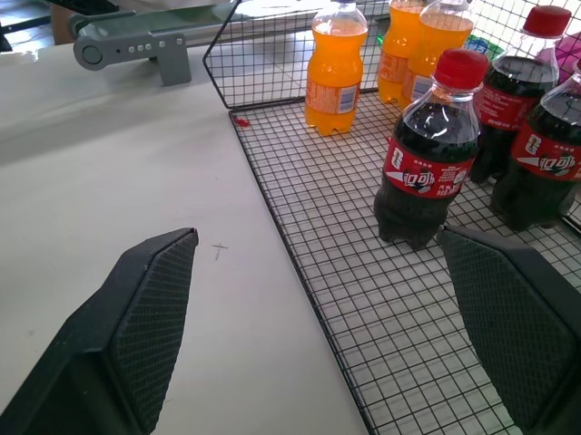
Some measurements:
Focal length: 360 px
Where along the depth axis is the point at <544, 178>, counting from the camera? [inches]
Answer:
11.4 inches.
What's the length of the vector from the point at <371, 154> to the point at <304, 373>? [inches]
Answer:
10.5 inches.
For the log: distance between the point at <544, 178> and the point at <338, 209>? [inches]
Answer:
6.8 inches.
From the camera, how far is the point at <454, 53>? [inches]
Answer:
9.1 inches.
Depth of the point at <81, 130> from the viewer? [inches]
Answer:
17.1 inches.
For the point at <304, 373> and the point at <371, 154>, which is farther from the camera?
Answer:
The point at <371, 154>.
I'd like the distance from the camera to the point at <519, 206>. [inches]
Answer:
12.4 inches.
